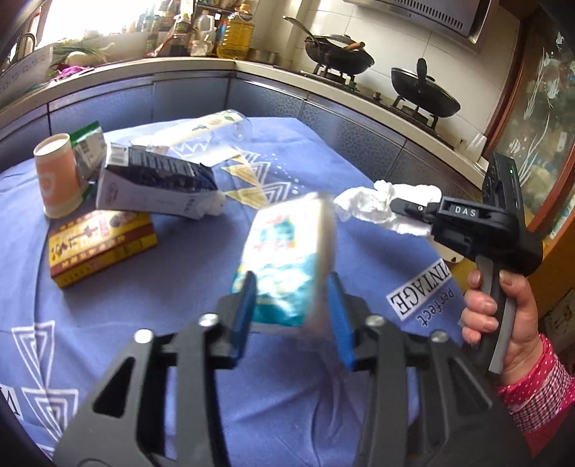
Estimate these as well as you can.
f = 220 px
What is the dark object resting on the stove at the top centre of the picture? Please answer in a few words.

A black pan or wok

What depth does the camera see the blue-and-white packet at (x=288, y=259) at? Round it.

14 cm

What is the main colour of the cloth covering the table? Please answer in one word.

Blue

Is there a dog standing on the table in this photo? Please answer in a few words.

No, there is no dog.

